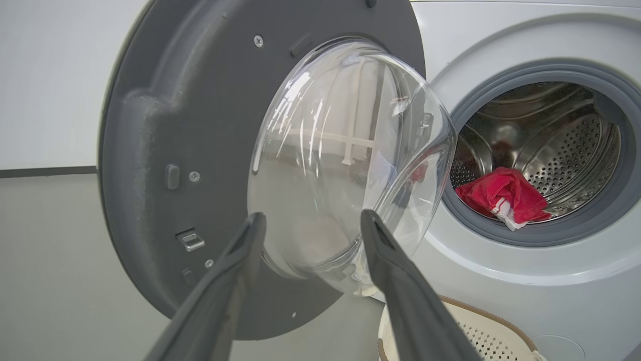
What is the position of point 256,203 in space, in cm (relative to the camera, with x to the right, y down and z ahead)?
(-4.8, 2.2, 18.4)

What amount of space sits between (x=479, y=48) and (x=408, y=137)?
0.913 feet

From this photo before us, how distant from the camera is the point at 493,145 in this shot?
0.674m

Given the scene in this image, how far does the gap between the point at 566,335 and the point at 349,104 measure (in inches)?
25.07

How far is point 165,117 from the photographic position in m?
0.122

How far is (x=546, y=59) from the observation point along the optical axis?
35.2 centimetres

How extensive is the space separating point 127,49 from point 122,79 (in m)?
0.016

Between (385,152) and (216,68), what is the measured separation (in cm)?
15.2

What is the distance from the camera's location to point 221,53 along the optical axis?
0.450ft

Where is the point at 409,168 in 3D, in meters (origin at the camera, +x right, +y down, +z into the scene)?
(0.090, -0.006, 0.245)

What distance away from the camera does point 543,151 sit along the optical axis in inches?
24.42

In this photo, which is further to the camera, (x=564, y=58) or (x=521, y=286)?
(x=521, y=286)

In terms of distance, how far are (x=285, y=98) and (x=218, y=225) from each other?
0.328 feet

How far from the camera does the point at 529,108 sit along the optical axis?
0.589 m

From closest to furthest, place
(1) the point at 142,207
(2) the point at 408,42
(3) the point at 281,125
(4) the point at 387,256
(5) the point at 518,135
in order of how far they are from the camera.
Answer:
(4) the point at 387,256 < (1) the point at 142,207 < (3) the point at 281,125 < (2) the point at 408,42 < (5) the point at 518,135

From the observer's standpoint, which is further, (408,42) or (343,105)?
(408,42)

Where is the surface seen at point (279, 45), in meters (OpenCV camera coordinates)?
(-0.028, -0.089, 0.166)

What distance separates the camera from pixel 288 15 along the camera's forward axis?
0.166 meters

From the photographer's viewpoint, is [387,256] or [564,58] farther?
[564,58]

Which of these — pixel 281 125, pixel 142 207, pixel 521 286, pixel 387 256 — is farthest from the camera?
pixel 521 286

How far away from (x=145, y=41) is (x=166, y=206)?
3.45 inches

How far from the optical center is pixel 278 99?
175mm

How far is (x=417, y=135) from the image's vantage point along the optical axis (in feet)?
0.810
